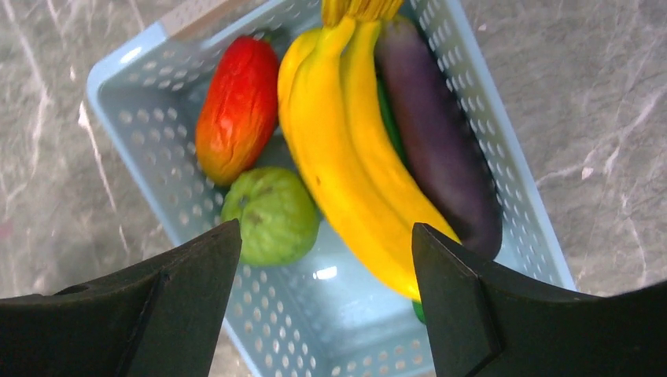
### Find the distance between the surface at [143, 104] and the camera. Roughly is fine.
That's 9 inches.

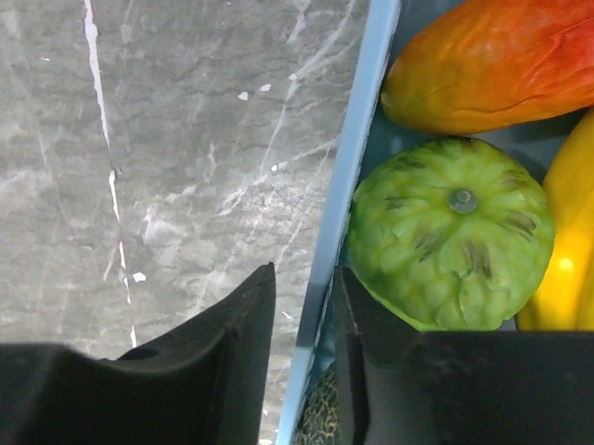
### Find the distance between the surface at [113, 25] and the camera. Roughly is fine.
That's 7 inches.

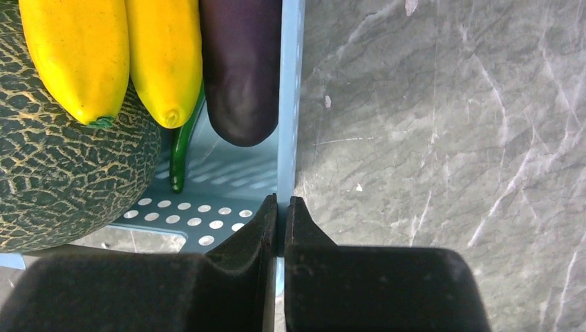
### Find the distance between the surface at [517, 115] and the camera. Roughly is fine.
That's 8 inches.

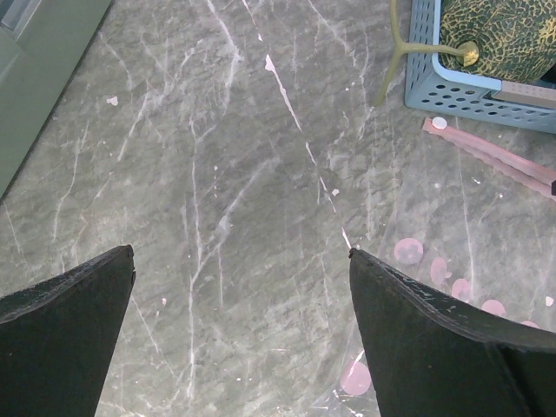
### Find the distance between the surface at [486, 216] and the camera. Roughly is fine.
That's 16 inches.

